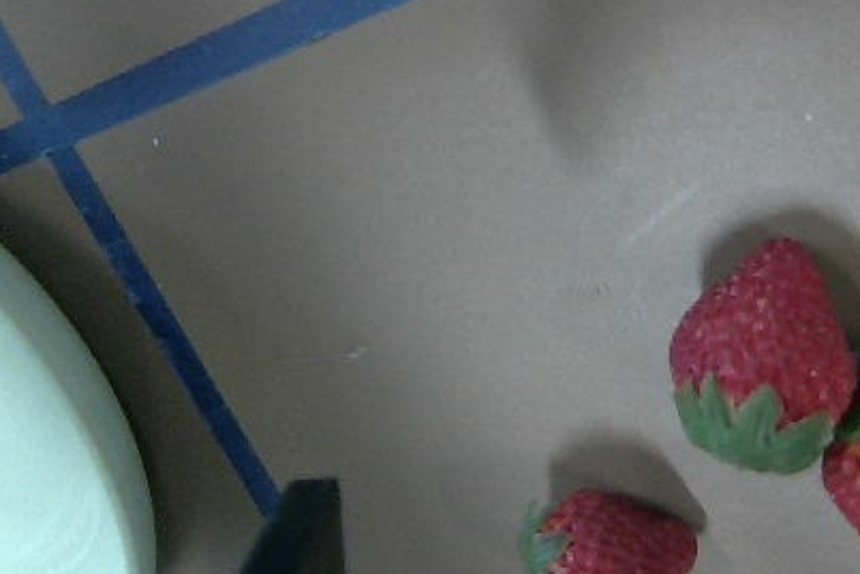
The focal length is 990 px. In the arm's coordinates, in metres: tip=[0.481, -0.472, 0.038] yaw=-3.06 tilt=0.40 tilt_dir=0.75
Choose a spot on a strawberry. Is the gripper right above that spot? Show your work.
Strawberry: at (762, 365)
Going straight down, the gripper lands at: (679, 359)
Offset right in the picture: about 0.019 m
Offset up in the picture: about 0.019 m
Picture right, in the arm's axes = (cos(yaw), sin(yaw)) = (cos(-3.06), sin(-3.06)) = (-0.997, -0.082)
Picture up, in the arm's axes = (-sin(yaw), cos(yaw)) = (0.082, -0.997)
Move = offset right * picture right + offset up * picture up = 0.019 * (-0.997, -0.082) + 0.019 * (0.082, -0.997) = (-0.017, -0.021) m
Target = tip + move = (0.481, -0.472) + (-0.017, -0.021) = (0.464, -0.493) m
Length of the move = sqrt((-0.017)^2 + (-0.021)^2) = 0.027 m
Lined up (within 0.02 m)? 0.027 >= 0.02, so no
